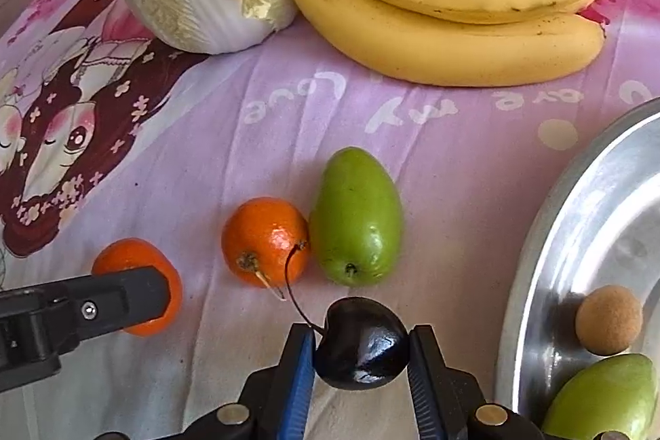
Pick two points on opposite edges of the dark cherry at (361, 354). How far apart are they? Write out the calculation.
Actual size ≈ 2.7 cm
Endpoints: (351, 390), (378, 302)
Size in the image = sqrt((378 - 351)^2 + (390 - 302)^2) = 92 px
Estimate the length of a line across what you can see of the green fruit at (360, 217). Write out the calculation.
Actual size ≈ 3.6 cm
Endpoints: (309, 217), (403, 217)
Size in the image = 403 - 309 = 94 px
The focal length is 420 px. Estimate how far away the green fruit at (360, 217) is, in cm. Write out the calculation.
Depth = focal length * actual size / size in the image = 420 * 3.6 / 94 = 16.1 cm
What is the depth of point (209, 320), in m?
0.178
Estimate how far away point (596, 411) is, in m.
0.106
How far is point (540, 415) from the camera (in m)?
0.126
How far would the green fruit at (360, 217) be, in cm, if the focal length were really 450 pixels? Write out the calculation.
Depth = focal length * actual size / size in the image = 450 * 3.6 / 94 = 17.2 cm
